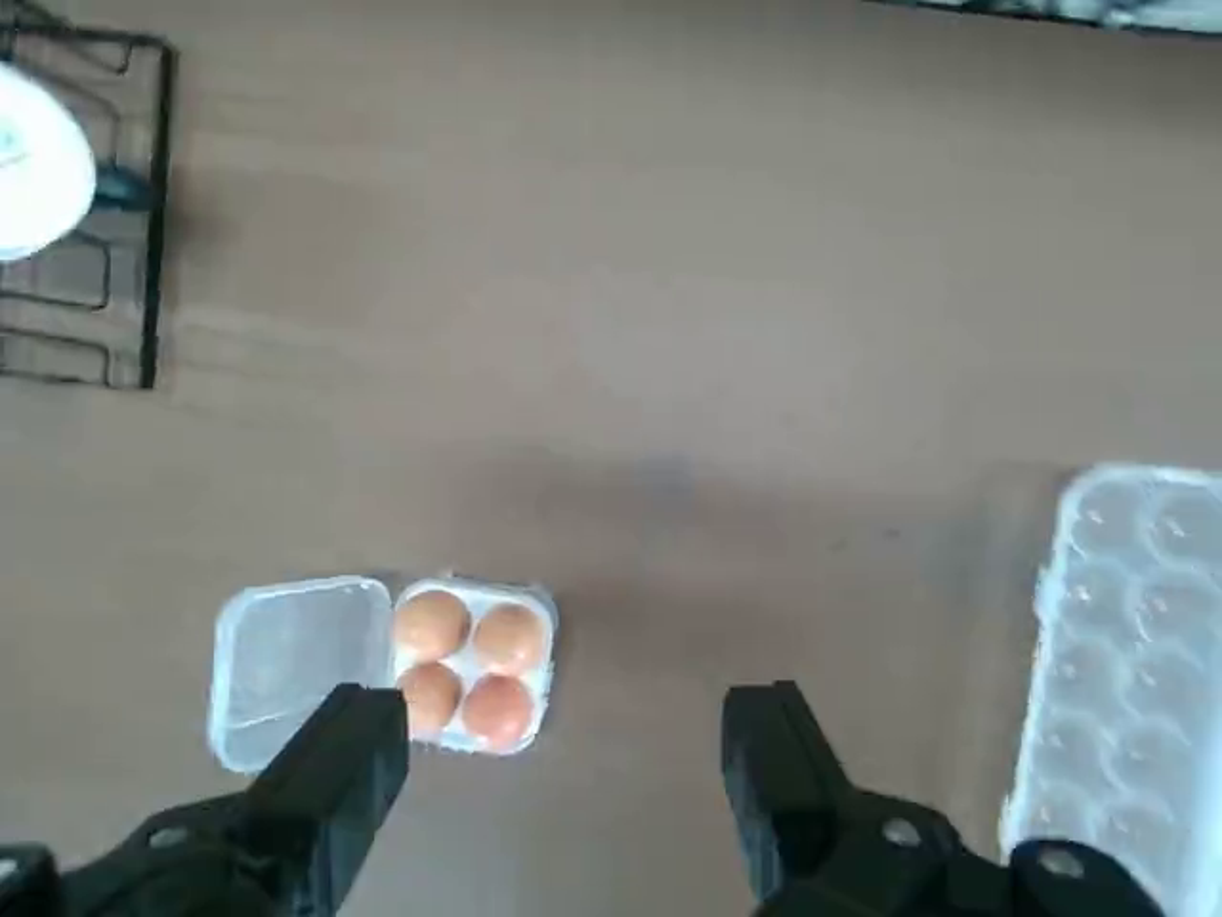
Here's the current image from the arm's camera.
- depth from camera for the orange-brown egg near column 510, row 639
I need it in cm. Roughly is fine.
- about 45 cm
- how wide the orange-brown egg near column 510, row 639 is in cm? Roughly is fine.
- about 4 cm
